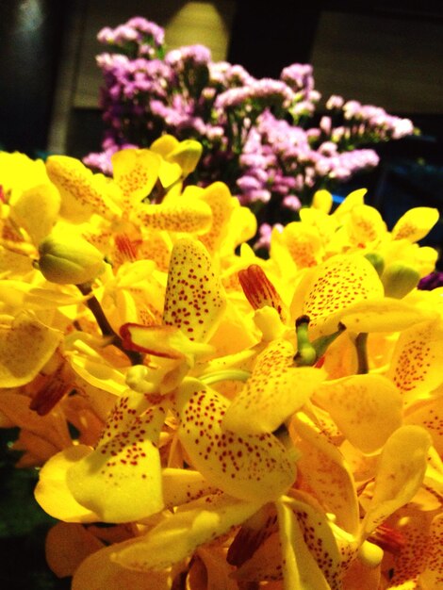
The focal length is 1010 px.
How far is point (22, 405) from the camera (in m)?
0.212
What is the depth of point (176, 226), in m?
0.225
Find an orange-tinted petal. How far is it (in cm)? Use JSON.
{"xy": [230, 449], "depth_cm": 16.8}
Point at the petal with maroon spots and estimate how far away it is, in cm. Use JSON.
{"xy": [185, 532], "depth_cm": 16.3}
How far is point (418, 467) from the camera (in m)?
0.173
